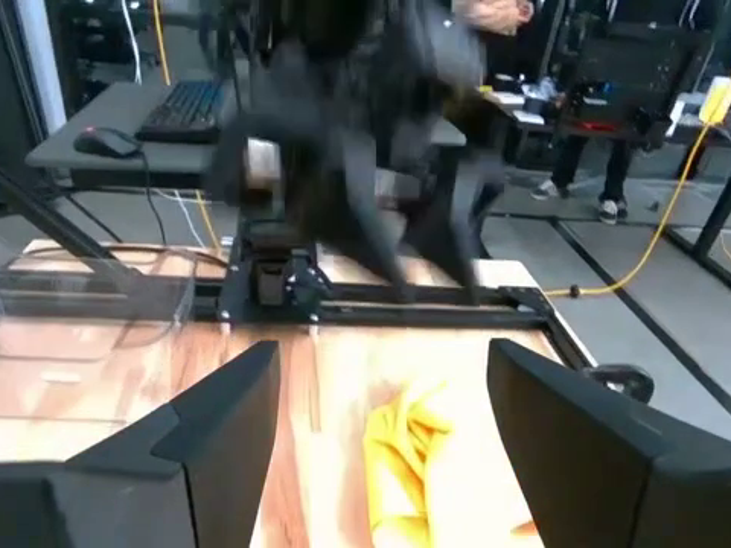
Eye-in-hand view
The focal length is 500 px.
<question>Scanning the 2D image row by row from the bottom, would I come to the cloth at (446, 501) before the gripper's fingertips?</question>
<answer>Yes.</answer>
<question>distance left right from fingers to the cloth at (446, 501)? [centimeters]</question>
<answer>About 7.3cm right.</answer>
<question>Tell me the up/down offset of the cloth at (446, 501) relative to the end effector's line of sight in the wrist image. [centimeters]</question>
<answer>A correction of 25.0cm down.</answer>
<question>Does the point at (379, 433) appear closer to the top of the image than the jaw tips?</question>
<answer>No.</answer>
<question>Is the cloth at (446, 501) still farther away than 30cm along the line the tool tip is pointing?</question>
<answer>no</answer>
